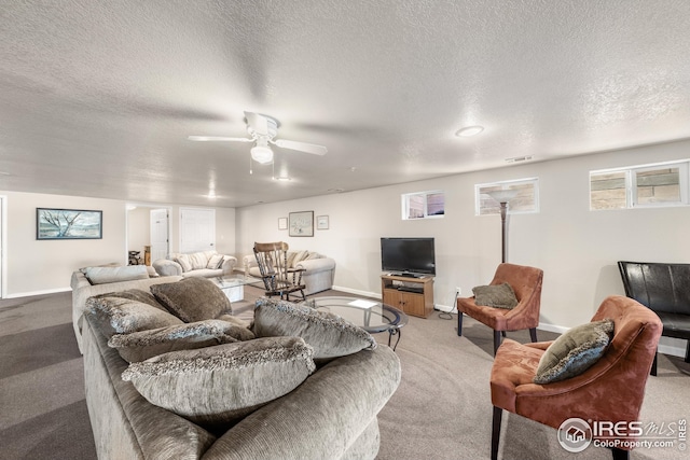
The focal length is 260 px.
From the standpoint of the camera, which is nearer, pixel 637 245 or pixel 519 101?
pixel 519 101

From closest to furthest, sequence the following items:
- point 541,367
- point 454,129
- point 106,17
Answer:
1. point 106,17
2. point 541,367
3. point 454,129

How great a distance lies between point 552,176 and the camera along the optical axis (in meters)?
3.30

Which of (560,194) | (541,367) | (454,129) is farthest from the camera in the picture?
(560,194)

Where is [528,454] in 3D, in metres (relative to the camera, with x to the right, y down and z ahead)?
(1.09, 1.33, 1.54)

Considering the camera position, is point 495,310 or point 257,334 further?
point 495,310

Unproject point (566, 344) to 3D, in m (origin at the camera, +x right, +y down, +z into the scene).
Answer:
(1.18, 0.61, 1.38)

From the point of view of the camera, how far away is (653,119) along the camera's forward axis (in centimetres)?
207

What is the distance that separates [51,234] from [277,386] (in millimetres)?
7652

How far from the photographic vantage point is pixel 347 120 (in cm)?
205

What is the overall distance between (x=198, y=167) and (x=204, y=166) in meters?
0.11

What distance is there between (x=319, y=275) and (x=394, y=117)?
4.01m

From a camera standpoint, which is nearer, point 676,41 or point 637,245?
point 676,41

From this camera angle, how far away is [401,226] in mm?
4754

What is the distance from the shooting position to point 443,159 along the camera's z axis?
10.6 feet

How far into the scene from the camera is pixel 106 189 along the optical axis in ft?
16.0

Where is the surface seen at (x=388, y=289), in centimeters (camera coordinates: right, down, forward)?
(71, 97, 422)

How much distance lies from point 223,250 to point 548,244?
810 cm

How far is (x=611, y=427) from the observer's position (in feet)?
4.06

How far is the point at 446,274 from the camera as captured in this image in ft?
13.8

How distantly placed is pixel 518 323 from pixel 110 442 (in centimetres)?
301

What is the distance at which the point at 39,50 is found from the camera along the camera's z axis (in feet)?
4.04

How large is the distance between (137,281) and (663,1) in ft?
13.9
